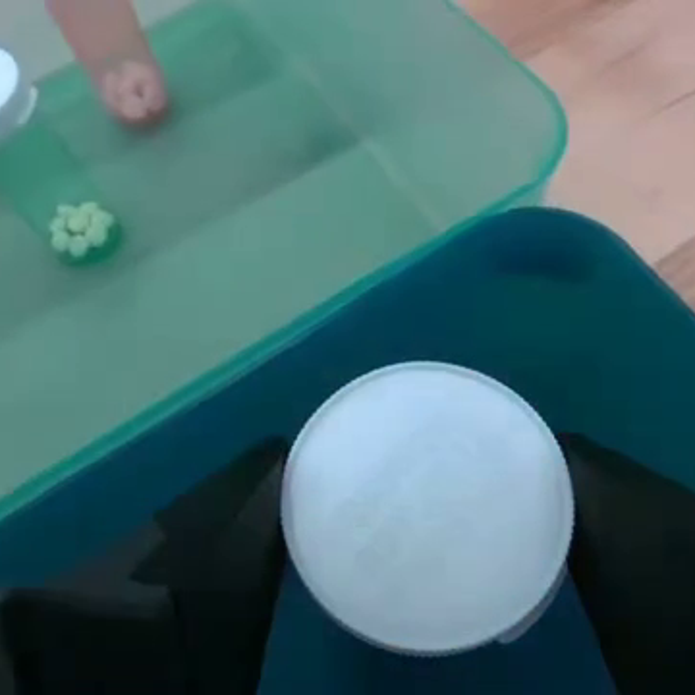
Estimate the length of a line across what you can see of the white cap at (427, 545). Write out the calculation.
True span ≈ 4.6 cm
Edge pixels: (427, 363), (427, 653)
Apparent span = 653 - 363 = 290 px
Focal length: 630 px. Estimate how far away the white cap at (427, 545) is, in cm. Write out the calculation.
Distance = focal length * true span / apparent span = 630 * 4.6 / 290 = 10.0 cm
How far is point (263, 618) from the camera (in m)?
0.09
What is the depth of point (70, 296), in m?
0.20
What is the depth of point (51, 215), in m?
0.19
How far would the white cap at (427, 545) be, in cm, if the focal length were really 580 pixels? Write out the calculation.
Distance = focal length * true span / apparent span = 580 * 4.6 / 290 = 9.2 cm
